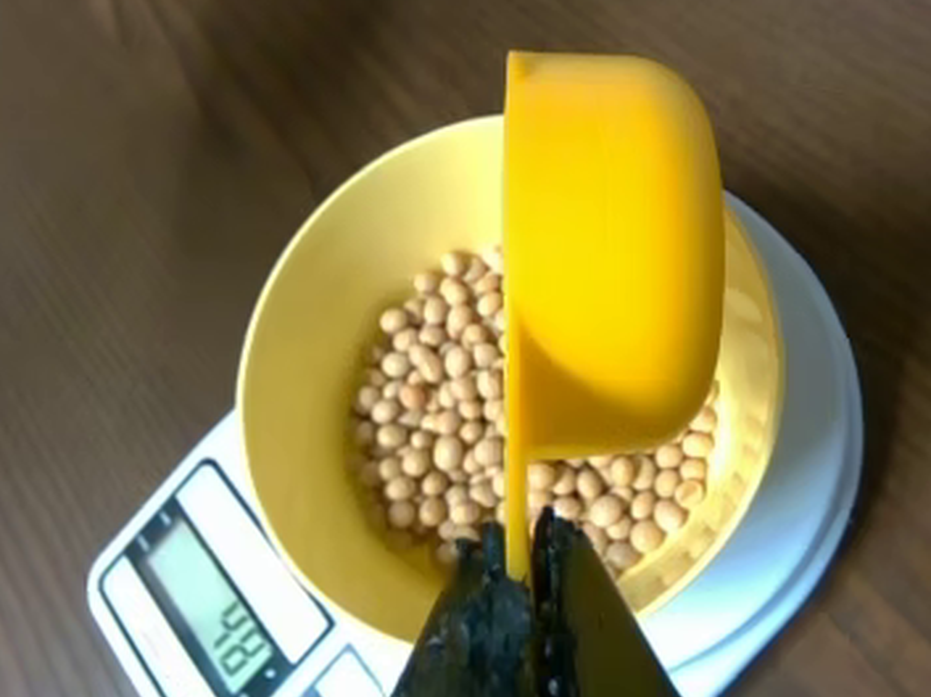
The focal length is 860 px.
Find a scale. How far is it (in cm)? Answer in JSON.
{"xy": [236, 621], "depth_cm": 24.4}
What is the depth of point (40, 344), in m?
0.326
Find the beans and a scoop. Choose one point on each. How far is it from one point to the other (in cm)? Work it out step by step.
Beans: at (431, 413), depth ≈ 21.6 cm
Scoop: at (607, 273), depth ≈ 9.8 cm
Offset in the image plane ≈ 4.3 cm
Depth offset = 21.6 − 9.8 = 11.8 cm
Distance = √(offset in the image plane² + depth offset²) = √(4.3² + 11.8²) = 12.6 cm
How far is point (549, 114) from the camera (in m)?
0.104
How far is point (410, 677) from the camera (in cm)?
6.7
